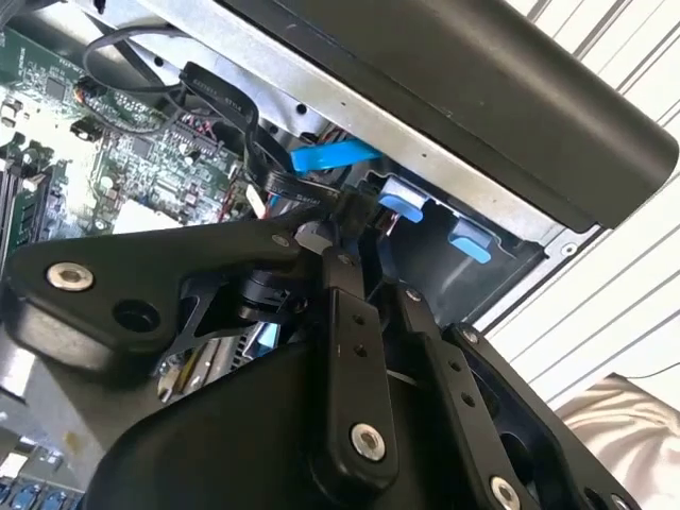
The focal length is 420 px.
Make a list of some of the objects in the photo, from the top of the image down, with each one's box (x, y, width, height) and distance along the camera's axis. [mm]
- green motherboard: [0, 29, 246, 230]; 296 mm
- beige cloth: [557, 376, 123, 134]; 697 mm

